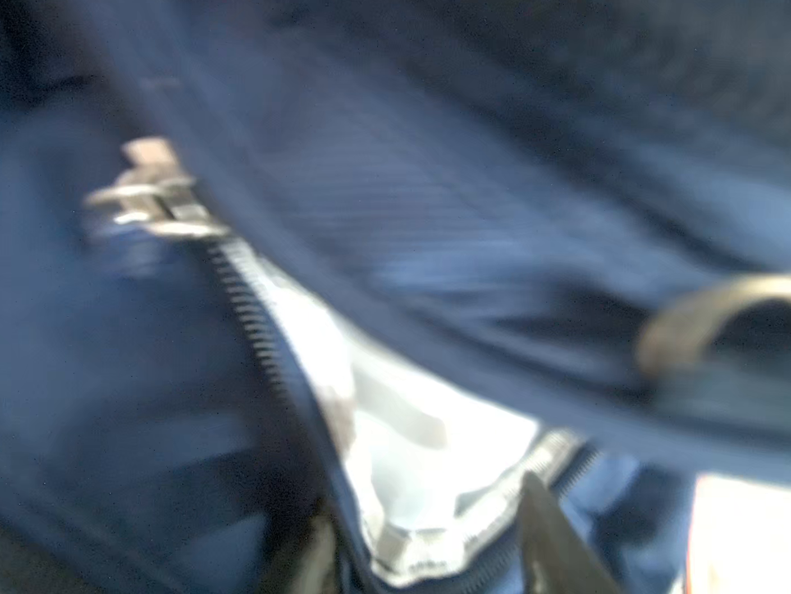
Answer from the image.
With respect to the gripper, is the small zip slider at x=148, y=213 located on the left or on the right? left
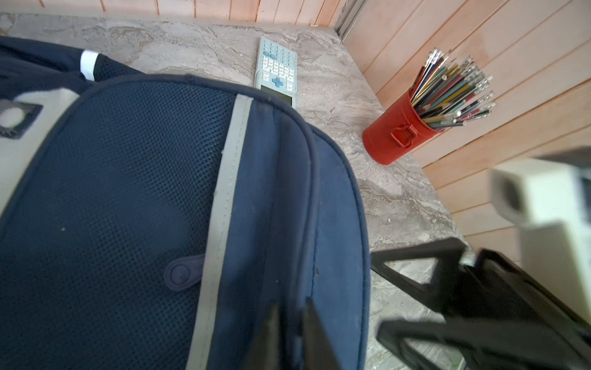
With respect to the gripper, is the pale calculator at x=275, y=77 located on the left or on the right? left
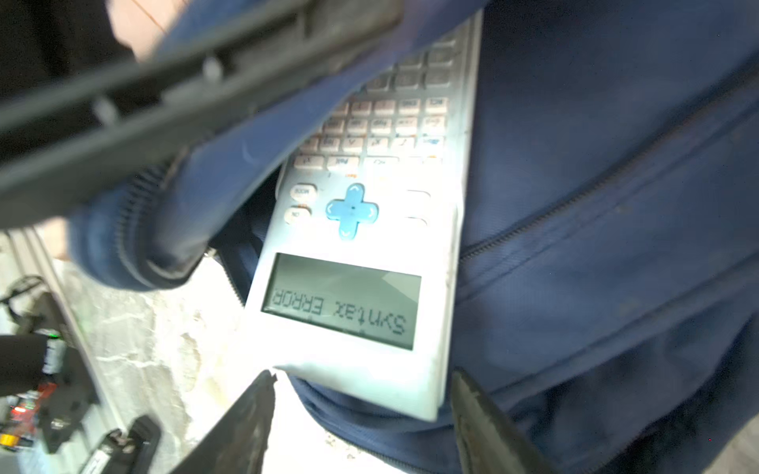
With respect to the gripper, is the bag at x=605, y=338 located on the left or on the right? right
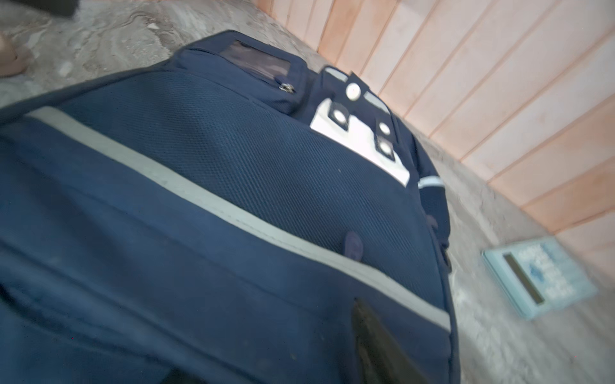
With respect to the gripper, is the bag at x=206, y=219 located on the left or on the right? left
